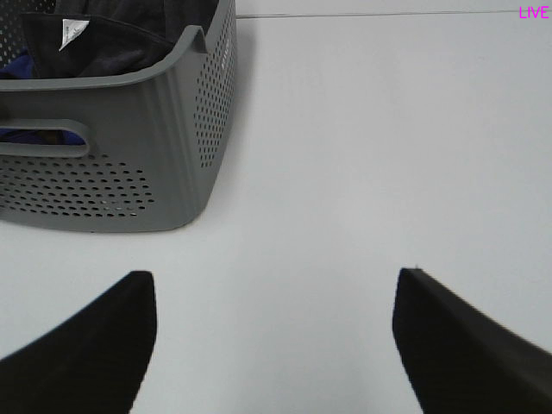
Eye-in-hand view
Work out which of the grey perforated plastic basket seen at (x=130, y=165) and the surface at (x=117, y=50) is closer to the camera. The grey perforated plastic basket seen at (x=130, y=165)
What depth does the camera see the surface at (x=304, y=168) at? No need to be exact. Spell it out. Forty-eight centimetres
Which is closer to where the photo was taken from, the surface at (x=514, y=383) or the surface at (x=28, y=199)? The surface at (x=514, y=383)
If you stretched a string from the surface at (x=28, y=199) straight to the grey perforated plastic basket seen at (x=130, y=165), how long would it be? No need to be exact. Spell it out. Twelve centimetres
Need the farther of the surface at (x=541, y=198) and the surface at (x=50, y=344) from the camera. The surface at (x=541, y=198)
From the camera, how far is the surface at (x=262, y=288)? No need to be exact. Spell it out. Thirty-nine centimetres
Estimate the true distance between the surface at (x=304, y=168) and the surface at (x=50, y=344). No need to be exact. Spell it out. Forty-one centimetres
